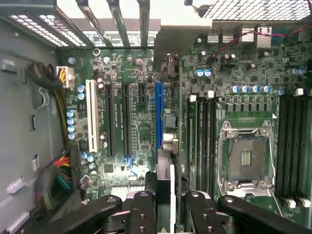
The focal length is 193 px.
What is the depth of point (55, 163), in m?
0.199
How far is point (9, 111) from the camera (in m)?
0.149
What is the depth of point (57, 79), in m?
0.191
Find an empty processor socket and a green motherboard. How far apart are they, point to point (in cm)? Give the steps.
Empty processor socket: pixel (247, 158), depth ≈ 25.5 cm
Green motherboard: pixel (137, 131), depth ≈ 24.3 cm
Offset in the image plane ≈ 15.0 cm
Depth offset = 25.5 - 24.3 = 1.2 cm
Straight-line distance = sqrt(offset in the image plane^2 + depth offset^2) = sqrt(15.0^2 + 1.2^2) = 15.0 cm
